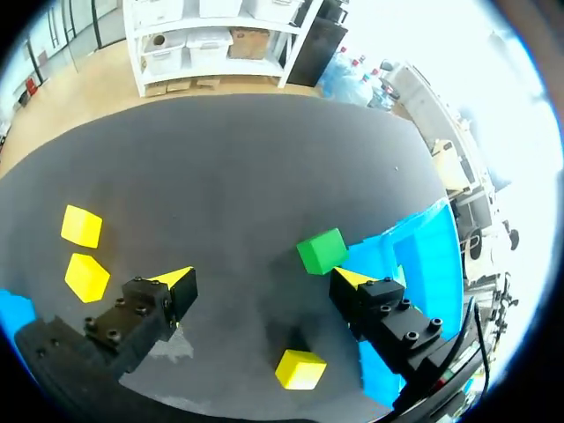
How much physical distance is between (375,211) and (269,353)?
19.6 centimetres

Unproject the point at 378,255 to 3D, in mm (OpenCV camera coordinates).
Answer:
(77, 35, 114)

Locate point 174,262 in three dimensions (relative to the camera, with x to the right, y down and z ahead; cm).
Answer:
(-7.9, 4.7, 13.4)

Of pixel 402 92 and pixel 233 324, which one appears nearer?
pixel 233 324

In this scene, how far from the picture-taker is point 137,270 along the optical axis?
12.2 cm

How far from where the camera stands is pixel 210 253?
0.144 metres

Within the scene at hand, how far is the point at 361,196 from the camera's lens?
20.4 centimetres

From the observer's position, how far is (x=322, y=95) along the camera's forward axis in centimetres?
137.9

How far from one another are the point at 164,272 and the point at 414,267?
296 mm

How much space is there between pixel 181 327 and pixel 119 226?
10.4cm

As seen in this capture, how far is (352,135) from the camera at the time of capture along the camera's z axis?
236 millimetres

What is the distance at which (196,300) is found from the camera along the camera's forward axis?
0.129 meters

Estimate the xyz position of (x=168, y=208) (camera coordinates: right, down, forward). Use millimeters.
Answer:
(-88, 3, 146)

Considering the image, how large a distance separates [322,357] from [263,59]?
1.669 m

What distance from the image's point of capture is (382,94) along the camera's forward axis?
104.3cm

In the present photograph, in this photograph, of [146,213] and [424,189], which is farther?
[424,189]

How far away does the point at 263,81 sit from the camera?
1.272 metres

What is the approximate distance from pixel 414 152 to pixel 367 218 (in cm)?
23.8

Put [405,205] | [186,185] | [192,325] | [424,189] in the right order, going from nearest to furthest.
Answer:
[192,325], [186,185], [405,205], [424,189]

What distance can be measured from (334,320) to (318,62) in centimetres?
163.1

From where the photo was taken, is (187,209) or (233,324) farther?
(187,209)

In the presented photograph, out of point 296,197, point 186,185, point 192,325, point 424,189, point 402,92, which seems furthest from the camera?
point 402,92

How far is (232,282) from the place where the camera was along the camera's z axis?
141 mm
